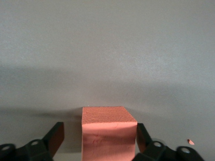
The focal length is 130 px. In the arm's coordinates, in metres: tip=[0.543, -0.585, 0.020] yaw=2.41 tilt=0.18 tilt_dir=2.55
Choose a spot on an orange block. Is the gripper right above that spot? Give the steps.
Orange block: at (107, 132)
Spot straight below the gripper: (100, 130)
Gap right in the picture ≈ 0.004 m
Gap up in the picture ≈ 0.012 m
Picture right, in the arm's axes = (cos(yaw), sin(yaw)) = (cos(2.41), sin(2.41)) = (-0.744, 0.668)
Picture up, in the arm's axes = (-sin(yaw), cos(yaw)) = (-0.668, -0.744)
Move = gap right × picture right + gap up × picture up = 0.004 × (-0.744, 0.668) + 0.012 × (-0.668, -0.744) = (-0.011, -0.006) m
Goal = tip + move = (0.543, -0.585) + (-0.011, -0.006) = (0.532, -0.591) m
Length of the move = √((-0.011)² + (-0.006)²) = 0.013 m
Lined up (within 0.02 m)? 0.013 < 0.02, so yes
